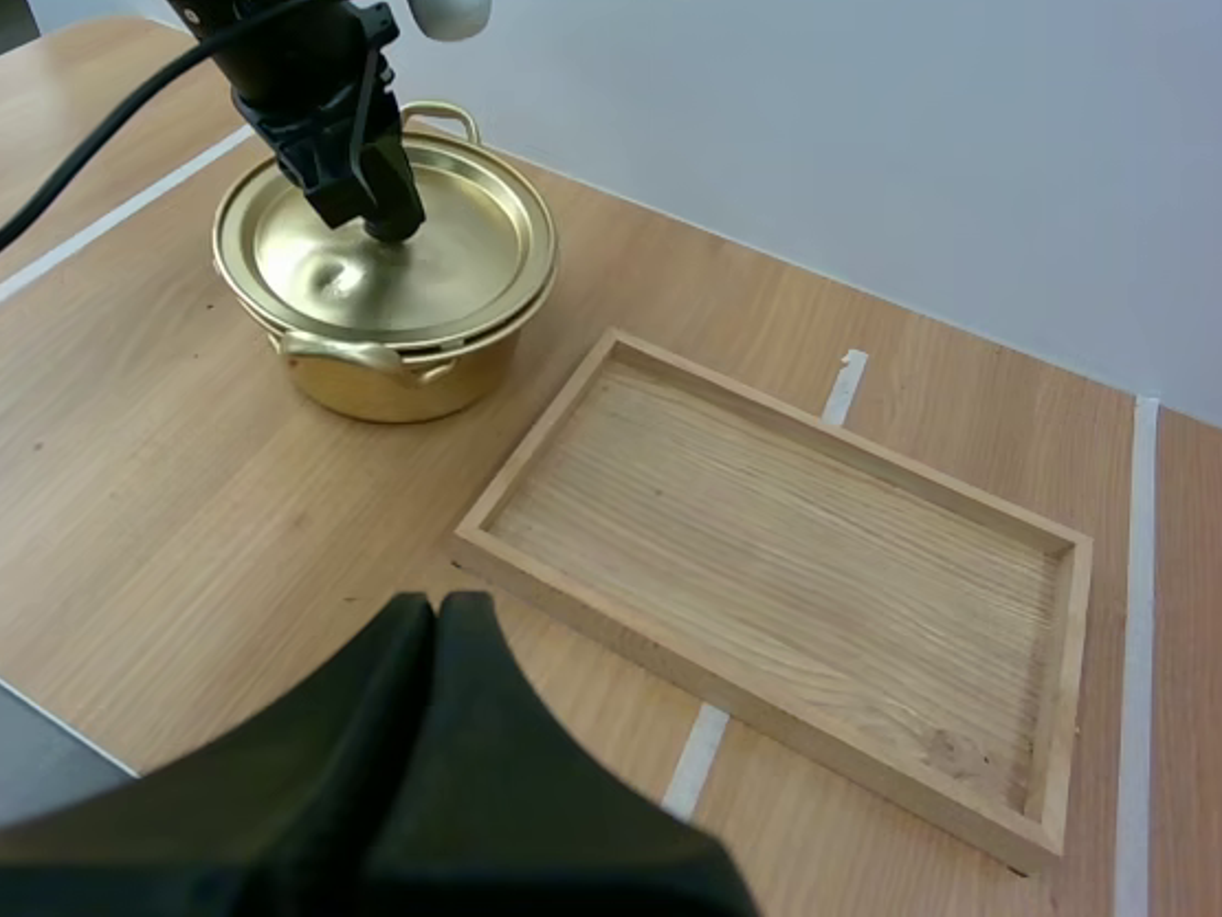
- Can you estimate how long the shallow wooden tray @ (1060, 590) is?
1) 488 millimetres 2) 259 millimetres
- 2)
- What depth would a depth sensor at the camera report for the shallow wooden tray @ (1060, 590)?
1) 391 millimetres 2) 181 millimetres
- 1)
